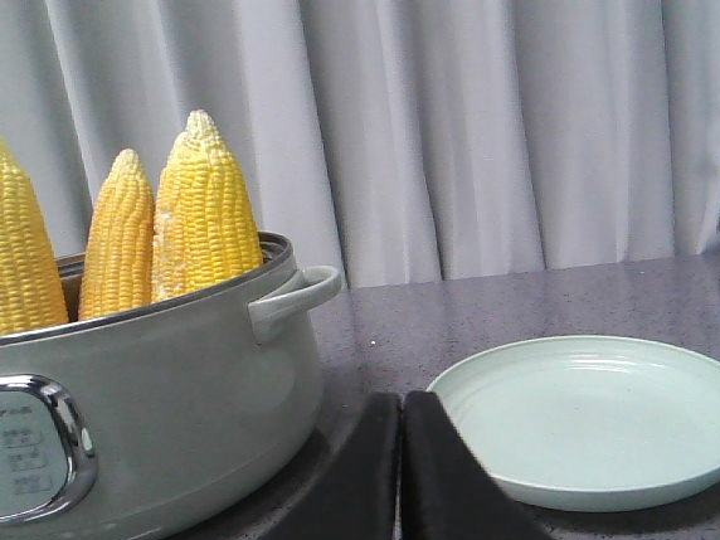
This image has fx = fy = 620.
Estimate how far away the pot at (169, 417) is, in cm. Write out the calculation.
True size ≈ 12.1 cm
Opposite edges: (127, 311), (209, 516)
Size in the image = √((209 - 127)² + (516 - 311)²) = 221 px
Distance from the camera = focal length · true size / size in the image = 620 · 12.1 / 221 = 33.9 cm
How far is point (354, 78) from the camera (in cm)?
75.2
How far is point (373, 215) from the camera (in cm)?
80.9
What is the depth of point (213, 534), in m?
0.35
